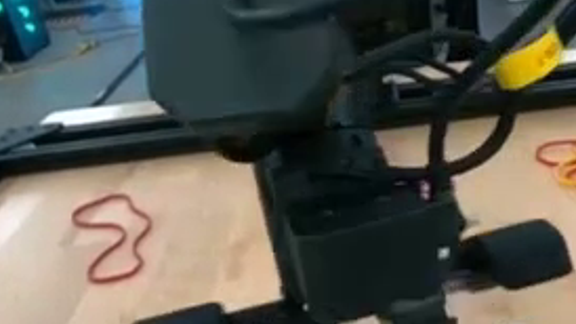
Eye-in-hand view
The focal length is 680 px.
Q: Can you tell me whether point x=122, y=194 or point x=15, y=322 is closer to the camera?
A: point x=15, y=322
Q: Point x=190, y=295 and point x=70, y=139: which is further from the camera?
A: point x=70, y=139
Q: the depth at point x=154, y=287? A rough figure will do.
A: approx. 48 cm
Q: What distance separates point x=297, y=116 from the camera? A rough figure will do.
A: approx. 21 cm
